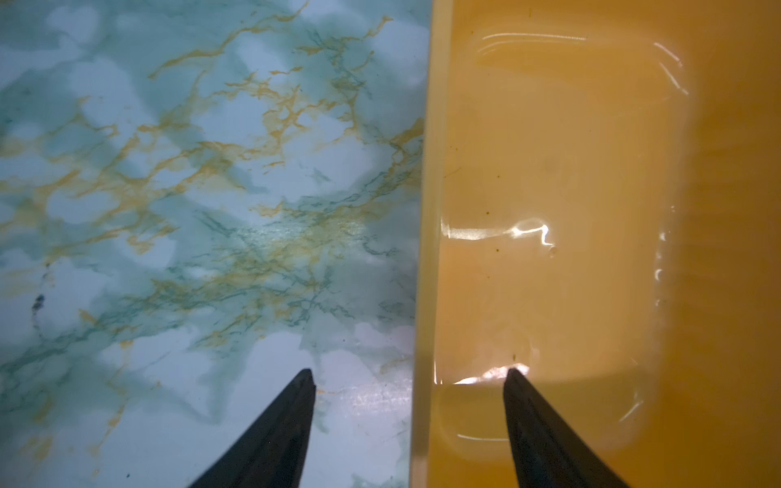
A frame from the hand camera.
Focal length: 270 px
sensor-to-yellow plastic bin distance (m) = 0.148
